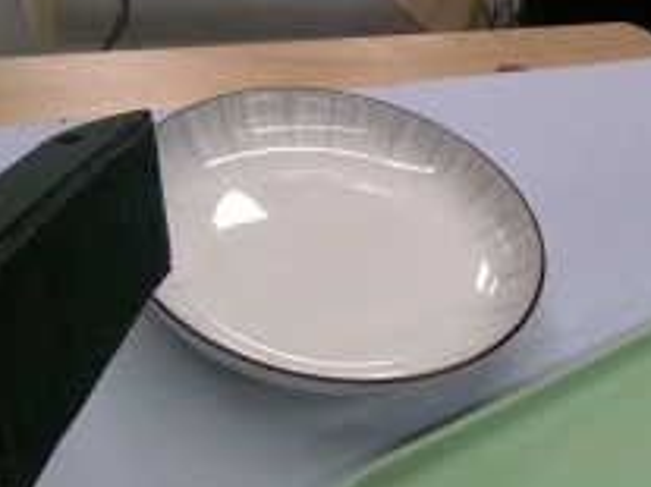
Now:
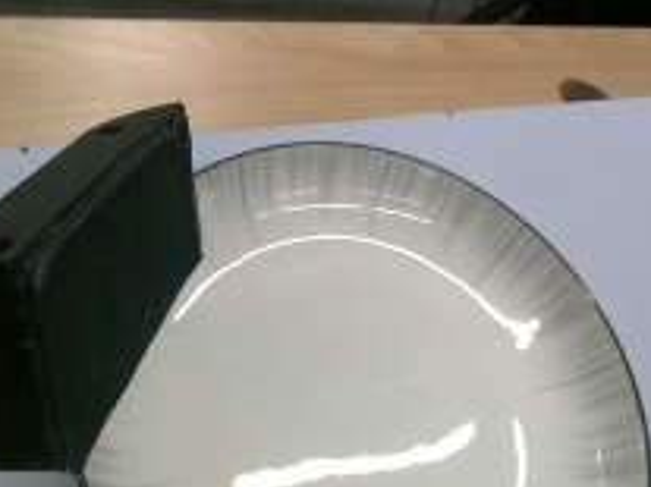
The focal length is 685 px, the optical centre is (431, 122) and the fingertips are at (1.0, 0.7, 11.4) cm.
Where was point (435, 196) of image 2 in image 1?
[374, 121]
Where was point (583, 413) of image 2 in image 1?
[496, 247]
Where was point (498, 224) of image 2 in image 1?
[425, 133]
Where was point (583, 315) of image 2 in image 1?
[493, 184]
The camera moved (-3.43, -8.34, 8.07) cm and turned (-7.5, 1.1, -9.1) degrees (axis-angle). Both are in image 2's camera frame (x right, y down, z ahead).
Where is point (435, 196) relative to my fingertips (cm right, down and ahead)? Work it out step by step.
Same point in image 1: (374, 121)
Lens distortion: small
With the camera's turn undone = (374, 121) rotated by (7.5, -1.1, 9.1) degrees = (368, 21)
Shift in y = 21 − 196 = -175 px
Pixels from centre = 21 − 122 = -101 px
Depth = (focal length × move down − pixels from centre × move ahead) ÷ shift = (685 × (-8.34) − (-101) × 8.07) ÷ (-175) = (-5712.9 − (-815.07)) ÷ (-175) = -4897.83 ÷ (-175) = 28.0 cm
Right of the camera = (x − centre x) × depth ÷ focal length = (435 − 431) × 28.0 ÷ 685 = 0.2 cm
Down from the camera = (y − centre y) × depth ÷ focal length = (196 − 122) × 28.0 ÷ 685 = 3.0 cm
From the fingertips = (right, down, depth) − fingertips = (0.2, 3.0, 28.0) − (1.0, 0.7, 11.4) = (-0.8, 2.3, 16.6) cm
If I closed now, would that point be between the fingertips? no
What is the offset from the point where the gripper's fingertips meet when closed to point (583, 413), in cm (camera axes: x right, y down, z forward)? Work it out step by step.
Same point in image 1: (496, 247)
Lens distortion: small
With the camera's turn undone = (496, 247) rotated by (7.5, -1.1, 9.1) degrees = (469, 164)
Shift in y = 164 − 413 = -249 px
Pixels from centre = 164 − 122 = 42 px
Depth = (focal length × move down − pixels from centre × move ahead) ÷ shift = (685 × (-8.34) − 42 × 8.07) ÷ (-249) = (-5712.9 − 338.94) ÷ (-249) = -6051.84 ÷ (-249) = 24.3 cm
Right of the camera = (x − centre x) × depth ÷ focal length = (583 − 431) × 24.3 ÷ 685 = 5.4 cm
Down from the camera = (y − centre y) × depth ÷ focal length = (413 − 122) × 24.3 ÷ 685 = 10.3 cm
From the fingertips = (right, down, depth) − fingertips = (5.4, 10.3, 24.3) − (1.0, 0.7, 11.4) = (4.4, 9.6, 12.9) cm
If I closed now, would that point be between the fingertips? no
